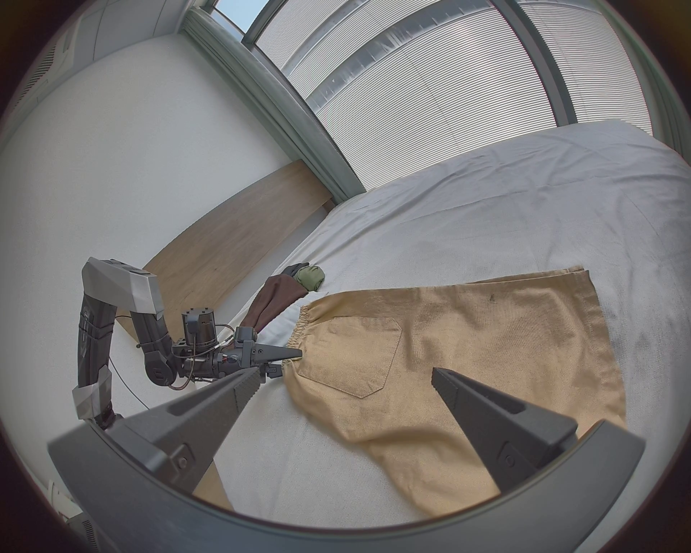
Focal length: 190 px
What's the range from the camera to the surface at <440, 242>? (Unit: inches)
14 inches

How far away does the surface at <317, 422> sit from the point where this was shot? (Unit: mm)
226 millimetres

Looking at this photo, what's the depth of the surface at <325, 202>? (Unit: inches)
53 inches

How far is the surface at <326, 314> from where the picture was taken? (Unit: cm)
35 centimetres

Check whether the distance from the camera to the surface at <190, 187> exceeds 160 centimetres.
no

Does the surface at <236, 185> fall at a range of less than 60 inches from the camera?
yes

